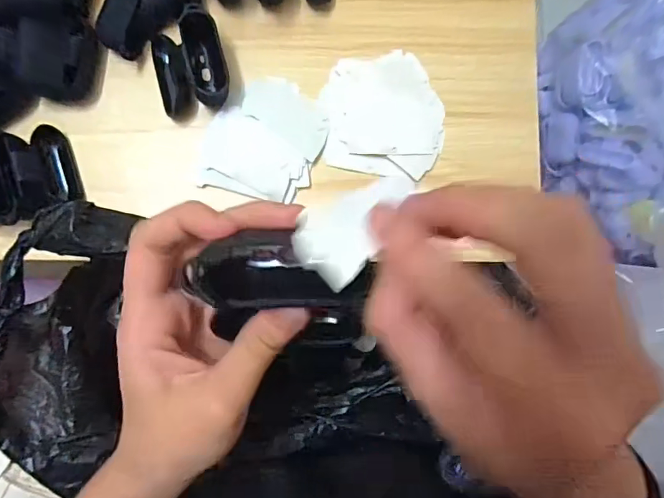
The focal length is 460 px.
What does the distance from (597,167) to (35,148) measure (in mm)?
605

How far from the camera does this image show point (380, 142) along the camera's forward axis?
1.194 ft

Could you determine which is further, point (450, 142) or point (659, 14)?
point (659, 14)

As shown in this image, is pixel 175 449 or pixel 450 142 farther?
pixel 450 142

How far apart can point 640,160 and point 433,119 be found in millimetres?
364

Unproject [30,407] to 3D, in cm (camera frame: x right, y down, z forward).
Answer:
(-19.0, 10.0, 29.0)

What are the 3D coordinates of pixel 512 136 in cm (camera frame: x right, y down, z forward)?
(14.8, -9.2, 37.7)

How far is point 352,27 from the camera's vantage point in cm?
38.0

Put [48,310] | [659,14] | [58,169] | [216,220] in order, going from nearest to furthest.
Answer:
[216,220] → [48,310] → [58,169] → [659,14]

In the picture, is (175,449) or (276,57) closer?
(175,449)

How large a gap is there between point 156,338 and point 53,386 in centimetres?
17.0

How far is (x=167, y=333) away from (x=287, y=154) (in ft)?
0.68

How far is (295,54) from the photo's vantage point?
37.3cm

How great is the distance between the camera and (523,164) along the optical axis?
0.37m

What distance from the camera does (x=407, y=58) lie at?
378mm

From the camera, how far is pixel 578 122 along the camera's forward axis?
58.0 centimetres

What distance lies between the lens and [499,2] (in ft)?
1.25

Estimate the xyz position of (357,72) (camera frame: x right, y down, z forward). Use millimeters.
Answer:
(21, -143, 372)

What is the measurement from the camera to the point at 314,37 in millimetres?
377

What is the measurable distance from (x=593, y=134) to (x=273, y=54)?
0.43 meters

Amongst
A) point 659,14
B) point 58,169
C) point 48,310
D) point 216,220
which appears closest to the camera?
point 216,220

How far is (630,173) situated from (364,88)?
0.41 metres

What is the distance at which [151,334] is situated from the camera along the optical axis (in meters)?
0.18
